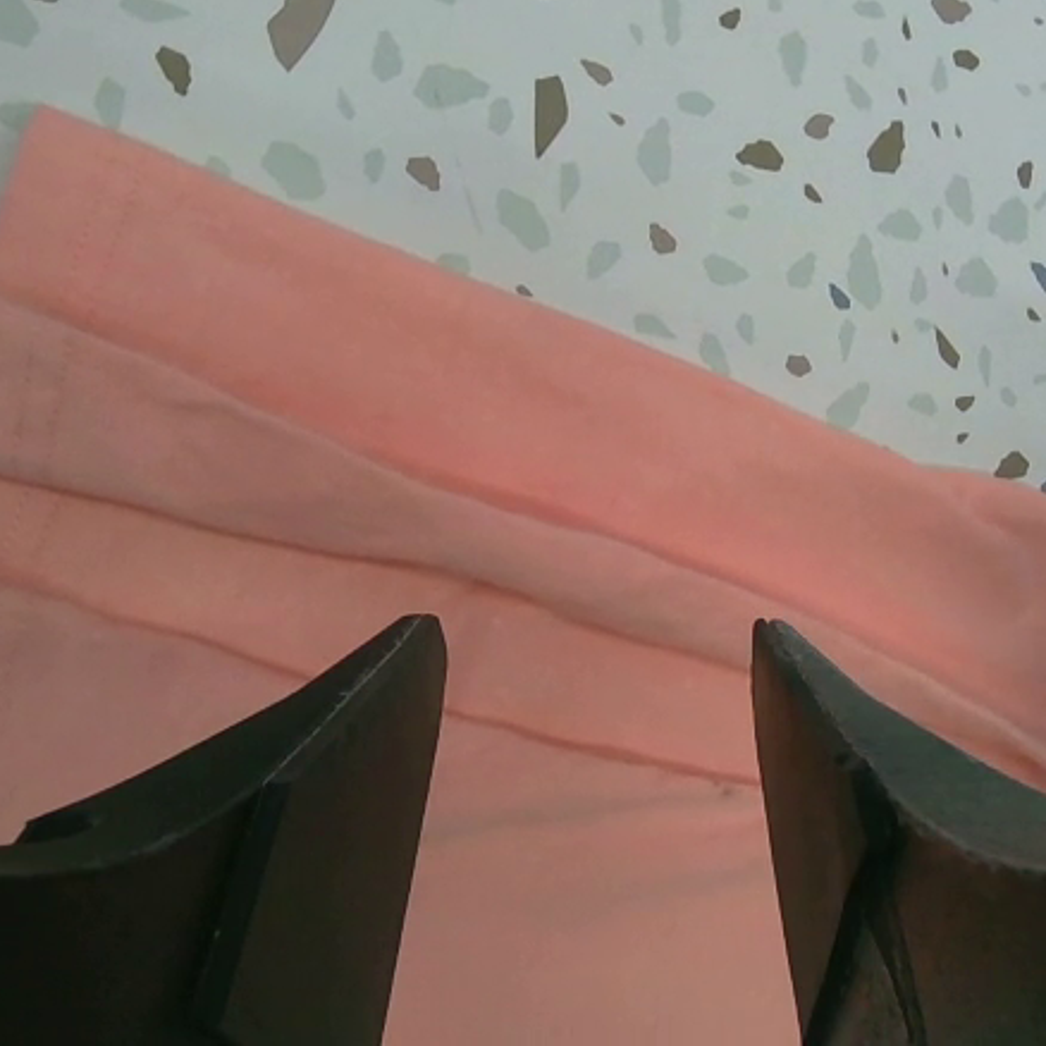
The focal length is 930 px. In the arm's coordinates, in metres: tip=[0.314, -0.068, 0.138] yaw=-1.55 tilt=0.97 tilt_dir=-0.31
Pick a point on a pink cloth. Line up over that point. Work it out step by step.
Pink cloth: pixel (230, 435)
Spot straight below the gripper: (416, 588)
Error right in the image ≈ -0.050 m
Error up in the image ≈ 0.040 m
Image right, in the arm's axes = (cos(yaw), sin(yaw)) = (cos(-1.55), sin(-1.55)) = (0.021, -1.000)
Image up, in the arm's axes = (-sin(yaw), cos(yaw)) = (1.000, 0.021)
Move = error right × image right + error up × image up = -0.050 × (0.021, -1.000) + 0.040 × (1.000, 0.021) = (0.039, 0.051) m
Target = tip + move = (0.314, -0.068) + (0.039, 0.051) = (0.353, -0.017) m
Distance to move = √(0.039² + 0.051²) = 0.064 m
Lined up to begin with (within 0.02 m)? 0.064 ≥ 0.02, so no
